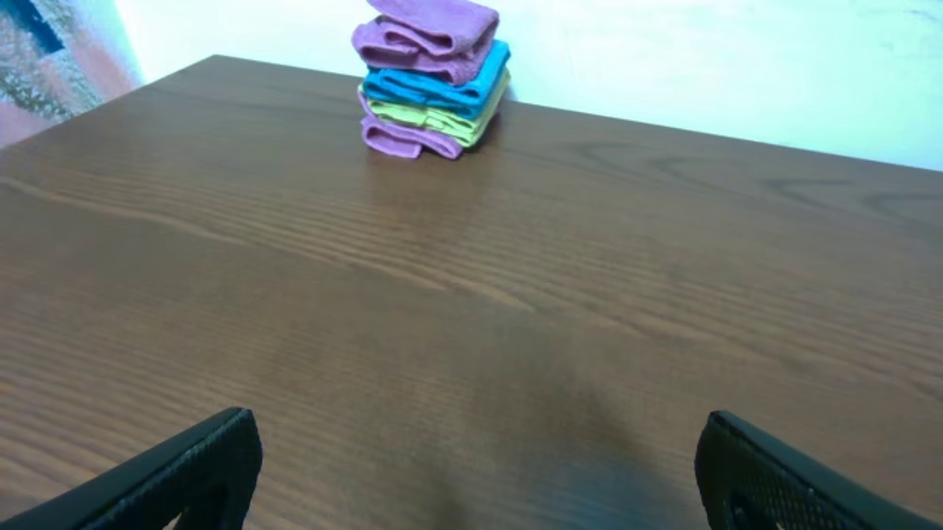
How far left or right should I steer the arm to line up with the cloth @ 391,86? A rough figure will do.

8 cm to the left.

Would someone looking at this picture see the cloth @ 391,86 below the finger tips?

No.

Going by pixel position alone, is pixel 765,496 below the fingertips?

Yes.

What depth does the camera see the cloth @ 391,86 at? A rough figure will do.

45 cm.

